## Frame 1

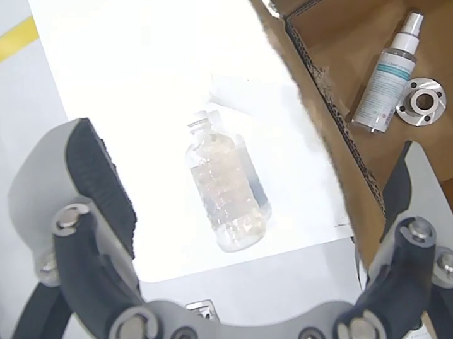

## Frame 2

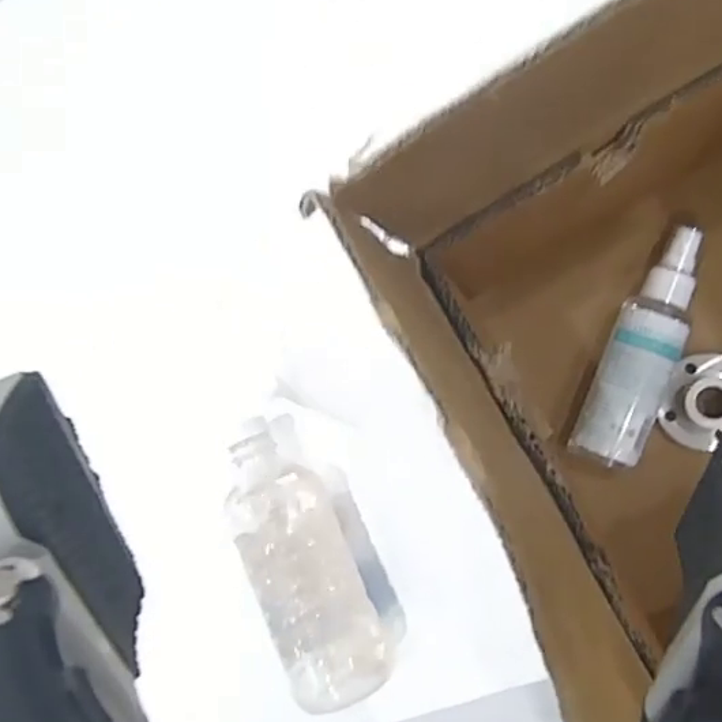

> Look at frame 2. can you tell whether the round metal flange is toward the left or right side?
Right
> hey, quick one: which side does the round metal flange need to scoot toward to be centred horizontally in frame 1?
Left
